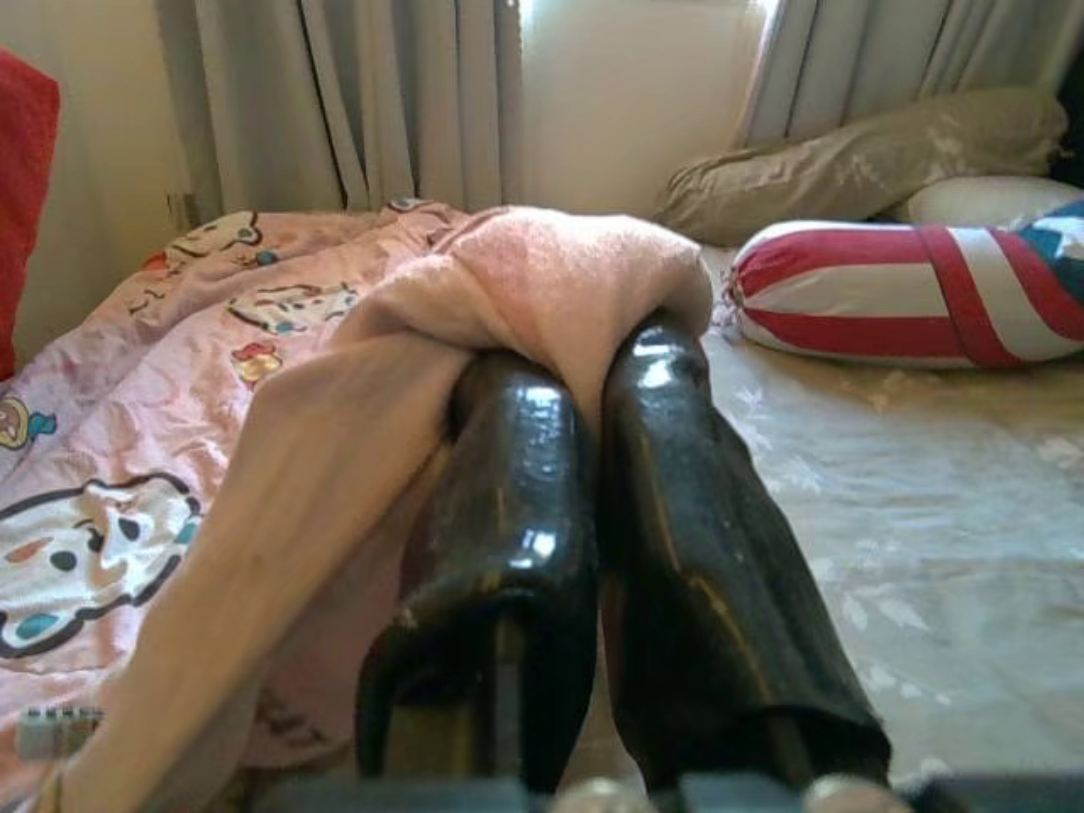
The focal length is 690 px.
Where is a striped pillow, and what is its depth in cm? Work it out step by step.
Pixel: (917, 290)
Opposite edges: (902, 224), (914, 364)
Apparent size = √((914 − 902)² + (364 − 224)²) = 141 px
Actual size ≈ 18.6 cm
Depth = focal length × actual size ÷ apparent size = 690 × 18.6 ÷ 141 = 91.0 cm
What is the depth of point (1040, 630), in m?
0.558
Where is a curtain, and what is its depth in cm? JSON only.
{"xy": [339, 104], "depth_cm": 144.9}
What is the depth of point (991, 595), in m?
0.594
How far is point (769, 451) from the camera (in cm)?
80.6
